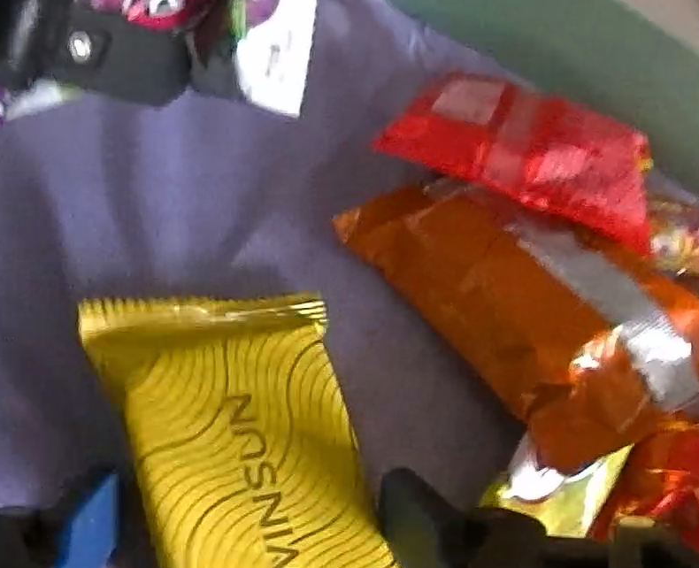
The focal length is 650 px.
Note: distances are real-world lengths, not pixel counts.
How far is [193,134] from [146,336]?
0.081 meters

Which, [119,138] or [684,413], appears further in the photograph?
[119,138]

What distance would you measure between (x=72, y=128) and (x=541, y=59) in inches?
6.33

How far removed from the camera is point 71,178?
0.664 ft

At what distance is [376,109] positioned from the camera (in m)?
0.210

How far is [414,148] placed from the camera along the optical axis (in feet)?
0.616

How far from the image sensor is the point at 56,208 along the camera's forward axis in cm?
19.7

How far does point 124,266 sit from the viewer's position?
187mm

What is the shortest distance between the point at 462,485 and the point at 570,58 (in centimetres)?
13.1

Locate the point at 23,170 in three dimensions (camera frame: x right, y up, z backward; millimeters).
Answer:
(-111, 41, -205)

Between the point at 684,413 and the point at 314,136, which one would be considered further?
the point at 314,136

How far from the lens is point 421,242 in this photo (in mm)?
178

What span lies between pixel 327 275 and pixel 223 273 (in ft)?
0.098

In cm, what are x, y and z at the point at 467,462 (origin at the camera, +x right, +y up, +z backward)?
(3.1, -4.5, -16.4)

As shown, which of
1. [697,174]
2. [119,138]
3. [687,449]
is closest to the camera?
[687,449]

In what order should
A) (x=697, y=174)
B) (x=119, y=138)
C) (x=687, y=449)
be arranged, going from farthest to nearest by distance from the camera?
(x=119, y=138) → (x=697, y=174) → (x=687, y=449)

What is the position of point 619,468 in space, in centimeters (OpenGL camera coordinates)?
(7.3, -4.7, -16.1)

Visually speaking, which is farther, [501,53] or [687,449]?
[501,53]

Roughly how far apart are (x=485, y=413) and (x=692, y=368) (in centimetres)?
5.8

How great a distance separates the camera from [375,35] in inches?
8.92

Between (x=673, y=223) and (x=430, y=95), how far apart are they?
0.283 feet

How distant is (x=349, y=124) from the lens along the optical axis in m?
0.207

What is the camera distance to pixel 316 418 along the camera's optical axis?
15.4 centimetres
